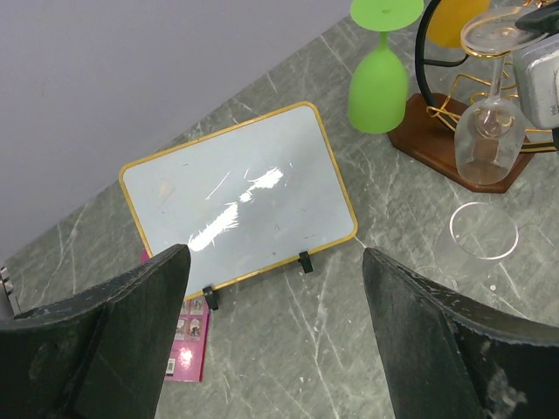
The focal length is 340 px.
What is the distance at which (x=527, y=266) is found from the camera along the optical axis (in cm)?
46.3

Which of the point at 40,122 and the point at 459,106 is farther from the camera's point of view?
the point at 459,106

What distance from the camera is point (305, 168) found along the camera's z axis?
49.4 cm

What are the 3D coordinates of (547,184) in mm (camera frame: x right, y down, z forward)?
(403, -41, 508)

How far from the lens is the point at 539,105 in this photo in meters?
0.18

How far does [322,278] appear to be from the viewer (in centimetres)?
50.7

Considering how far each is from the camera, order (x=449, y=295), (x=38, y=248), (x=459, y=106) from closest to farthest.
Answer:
(x=449, y=295) < (x=459, y=106) < (x=38, y=248)

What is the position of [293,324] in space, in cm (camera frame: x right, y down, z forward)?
(2.2, 16.0, 48.5)

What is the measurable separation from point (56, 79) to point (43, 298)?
0.36 meters

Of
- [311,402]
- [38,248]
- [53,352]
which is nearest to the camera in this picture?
[53,352]

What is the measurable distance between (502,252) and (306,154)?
279 millimetres

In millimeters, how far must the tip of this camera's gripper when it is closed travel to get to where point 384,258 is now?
45

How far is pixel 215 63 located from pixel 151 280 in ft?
1.98

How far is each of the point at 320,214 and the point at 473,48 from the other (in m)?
0.27

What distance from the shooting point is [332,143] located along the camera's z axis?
24.00 inches

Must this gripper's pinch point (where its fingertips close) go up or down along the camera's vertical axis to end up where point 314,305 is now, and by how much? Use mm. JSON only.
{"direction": "down", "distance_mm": 115}

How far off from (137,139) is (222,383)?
44.7cm

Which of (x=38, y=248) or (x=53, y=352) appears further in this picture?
(x=38, y=248)

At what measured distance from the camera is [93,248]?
0.60m

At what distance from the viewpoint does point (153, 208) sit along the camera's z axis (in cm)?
48.3

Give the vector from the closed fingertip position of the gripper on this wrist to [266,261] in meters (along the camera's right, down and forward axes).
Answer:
(-0.018, 0.053, 0.348)

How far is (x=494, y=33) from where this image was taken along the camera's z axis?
303mm

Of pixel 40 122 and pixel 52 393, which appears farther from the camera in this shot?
pixel 40 122

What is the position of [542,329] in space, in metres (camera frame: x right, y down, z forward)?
(0.053, 0.024, 0.068)

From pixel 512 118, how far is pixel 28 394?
1.353 ft

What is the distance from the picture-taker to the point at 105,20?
468mm

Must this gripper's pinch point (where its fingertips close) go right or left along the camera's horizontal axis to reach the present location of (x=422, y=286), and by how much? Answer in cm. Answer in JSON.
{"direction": "right", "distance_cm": 4.0}
